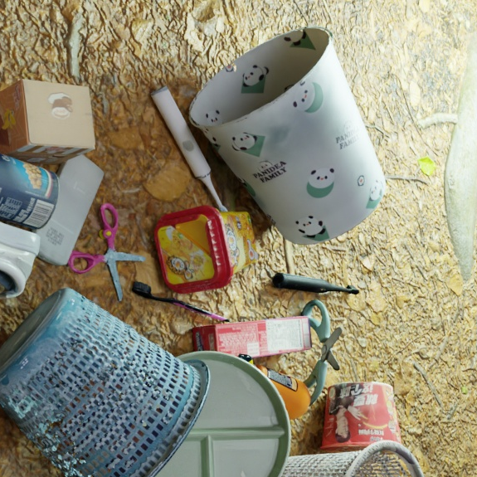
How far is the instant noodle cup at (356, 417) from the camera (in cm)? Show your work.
Edge pixels: (323, 424), (398, 424)
Physical span parallel to the image plane: about 12.5 cm
Span in pixels = 398 - 323 = 75 px
Focal length: about 760 px
Distance from the camera = focal length * physical span / span in pixels = 760 * 12.5 / 75 = 126.7 cm
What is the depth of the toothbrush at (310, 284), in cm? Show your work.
Edge pixels: (272, 279), (359, 290)
Physical span parallel to the image plane: about 14.9 cm
Span in pixels = sqrt((359 - 272)^2 + (290 - 279)^2) = 88 px
Distance from the camera = focal length * physical span / span in pixels = 760 * 14.9 / 88 = 128.7 cm
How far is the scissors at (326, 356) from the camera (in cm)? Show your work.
Edge pixels: (312, 299), (318, 399)
Physical span parallel to the image plane: about 16.0 cm
Span in pixels = sqrt((318 - 312)^2 + (399 - 299)^2) = 100 px
Distance from the camera = focal length * physical span / span in pixels = 760 * 16.0 / 100 = 121.6 cm
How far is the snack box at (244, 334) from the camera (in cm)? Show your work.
Edge pixels: (192, 344), (311, 333)
Physical span parallel to the image plane: about 18.1 cm
Span in pixels = sqrt((311 - 192)^2 + (344 - 333)^2) = 120 px
Distance from the camera = focal length * physical span / span in pixels = 760 * 18.1 / 120 = 114.6 cm
